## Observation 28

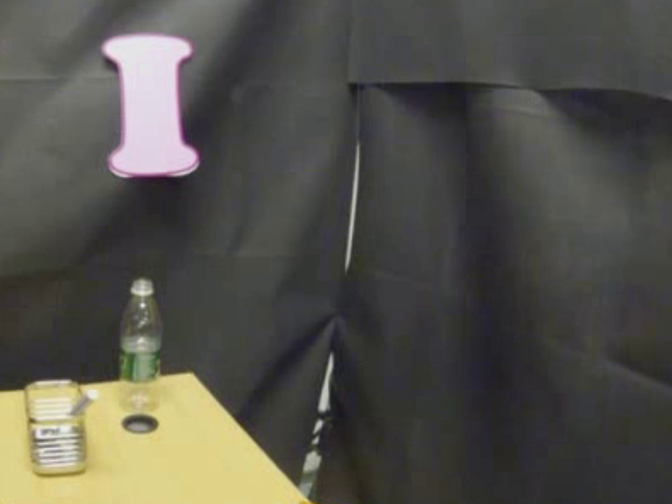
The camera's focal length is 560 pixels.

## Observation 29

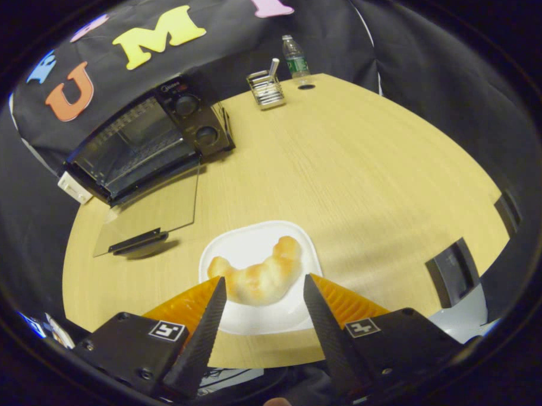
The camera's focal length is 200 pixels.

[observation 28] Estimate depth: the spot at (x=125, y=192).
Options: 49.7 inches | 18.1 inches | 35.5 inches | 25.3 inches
35.5 inches
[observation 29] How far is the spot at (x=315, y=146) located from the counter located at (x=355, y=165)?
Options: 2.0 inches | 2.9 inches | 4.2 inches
2.9 inches
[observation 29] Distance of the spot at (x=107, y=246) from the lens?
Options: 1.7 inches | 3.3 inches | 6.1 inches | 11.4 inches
11.4 inches
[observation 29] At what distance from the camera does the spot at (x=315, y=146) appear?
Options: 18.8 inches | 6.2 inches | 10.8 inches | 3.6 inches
10.8 inches
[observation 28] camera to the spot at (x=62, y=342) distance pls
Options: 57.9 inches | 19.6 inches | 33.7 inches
33.7 inches
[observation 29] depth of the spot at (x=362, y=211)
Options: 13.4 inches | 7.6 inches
7.6 inches
